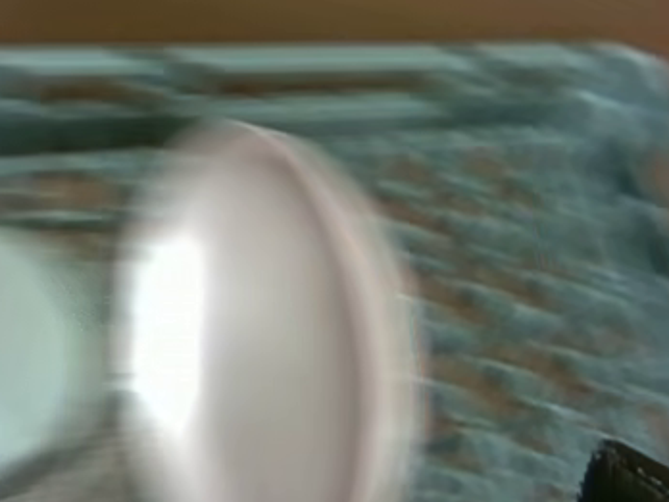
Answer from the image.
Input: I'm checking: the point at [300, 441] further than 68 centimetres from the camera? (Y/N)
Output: N.
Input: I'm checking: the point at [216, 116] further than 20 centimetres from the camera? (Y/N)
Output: Y.
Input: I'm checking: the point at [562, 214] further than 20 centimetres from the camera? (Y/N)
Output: Y.
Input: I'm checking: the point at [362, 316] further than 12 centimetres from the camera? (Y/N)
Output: Y.
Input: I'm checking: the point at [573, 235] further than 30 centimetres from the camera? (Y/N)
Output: Y.
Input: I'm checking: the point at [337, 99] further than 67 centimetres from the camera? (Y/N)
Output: N.
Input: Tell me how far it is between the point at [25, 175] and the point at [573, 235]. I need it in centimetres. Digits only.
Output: 35.9
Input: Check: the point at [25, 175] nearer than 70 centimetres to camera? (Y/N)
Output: Y.
